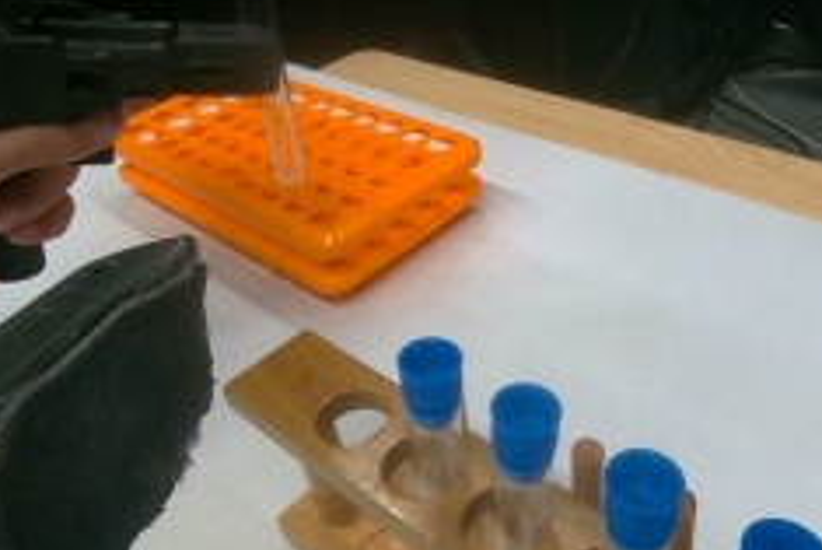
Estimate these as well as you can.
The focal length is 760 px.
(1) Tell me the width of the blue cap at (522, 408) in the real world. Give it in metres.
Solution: 0.014m
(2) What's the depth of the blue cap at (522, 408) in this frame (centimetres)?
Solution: 17.3cm
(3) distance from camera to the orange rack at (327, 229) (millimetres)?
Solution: 383mm
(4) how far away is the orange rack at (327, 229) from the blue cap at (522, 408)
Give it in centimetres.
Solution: 23.2cm
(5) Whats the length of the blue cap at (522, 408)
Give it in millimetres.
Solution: 22mm
